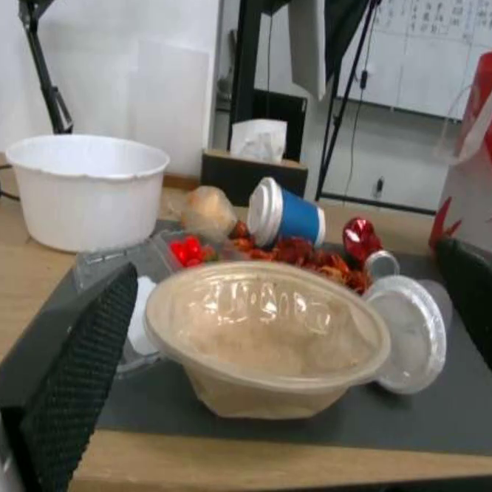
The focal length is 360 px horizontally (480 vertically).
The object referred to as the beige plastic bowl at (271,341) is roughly 186 millimeters long.
